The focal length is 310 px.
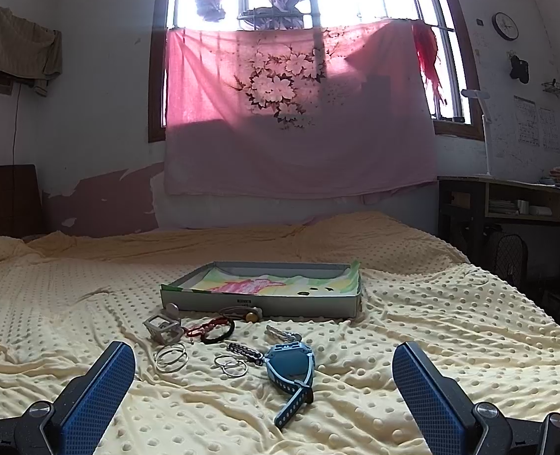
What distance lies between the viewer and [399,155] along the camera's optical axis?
133.5 cm

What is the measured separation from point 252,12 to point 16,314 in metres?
1.700

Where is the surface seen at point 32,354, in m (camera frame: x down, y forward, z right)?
(0.164, 0.283, -0.334)

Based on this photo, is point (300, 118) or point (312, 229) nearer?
point (312, 229)

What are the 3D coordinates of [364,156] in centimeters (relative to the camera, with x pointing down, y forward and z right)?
(-33.8, 136.2, 39.4)

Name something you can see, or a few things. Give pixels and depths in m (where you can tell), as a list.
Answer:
- red-and-black cord bracelet [212,332]
- shallow grey cardboard tray [260,301]: 0.468 m
- pale beaded strand [282,333]
- dark beaded chain [245,352]
- blue plastic wristwatch [292,369]: 0.314 m
- small silver-framed clear box [163,327]

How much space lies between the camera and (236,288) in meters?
0.618

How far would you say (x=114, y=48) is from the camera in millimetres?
1388

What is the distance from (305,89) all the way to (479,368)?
1382 mm

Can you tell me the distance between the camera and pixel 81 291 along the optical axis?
23.50 inches

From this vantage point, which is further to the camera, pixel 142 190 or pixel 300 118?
pixel 142 190

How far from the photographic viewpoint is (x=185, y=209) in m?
1.497

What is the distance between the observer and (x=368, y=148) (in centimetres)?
135.7

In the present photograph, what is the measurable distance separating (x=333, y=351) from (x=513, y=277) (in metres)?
1.081

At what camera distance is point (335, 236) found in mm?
1094

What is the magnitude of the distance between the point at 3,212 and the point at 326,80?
1.851 metres

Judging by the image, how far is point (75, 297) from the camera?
0.562 meters

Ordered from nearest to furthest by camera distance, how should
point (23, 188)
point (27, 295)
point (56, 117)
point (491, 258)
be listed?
point (27, 295), point (491, 258), point (23, 188), point (56, 117)
